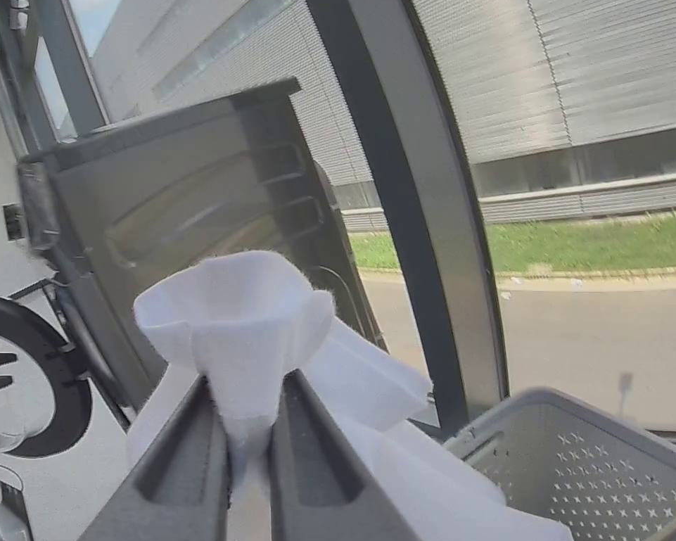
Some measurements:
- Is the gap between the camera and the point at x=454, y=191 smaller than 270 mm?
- no
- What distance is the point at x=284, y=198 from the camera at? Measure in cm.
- Approximately 49.2 cm.
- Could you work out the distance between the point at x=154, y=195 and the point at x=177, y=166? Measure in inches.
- Best guess: 1.8 in.
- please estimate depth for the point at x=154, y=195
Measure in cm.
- The depth is 35.1 cm.
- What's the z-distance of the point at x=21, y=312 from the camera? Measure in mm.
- It's 609 mm away.
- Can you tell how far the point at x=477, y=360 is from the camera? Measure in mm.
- Approximately 646 mm.
